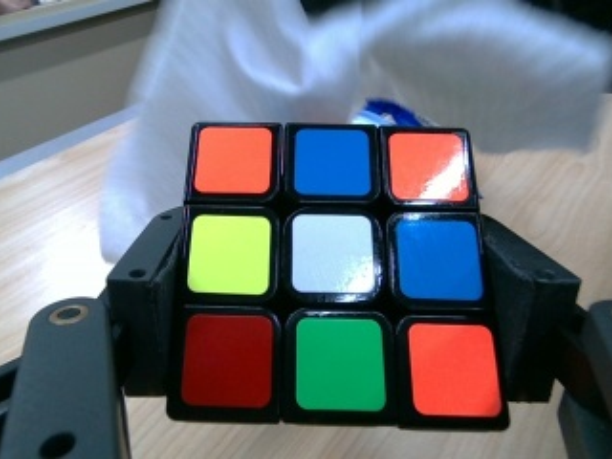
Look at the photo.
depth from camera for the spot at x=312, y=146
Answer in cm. The depth is 9.5cm.
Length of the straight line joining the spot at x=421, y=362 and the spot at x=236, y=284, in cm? My estimate is 3.9cm.
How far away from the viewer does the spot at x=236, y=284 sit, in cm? It's about 8.5cm away.
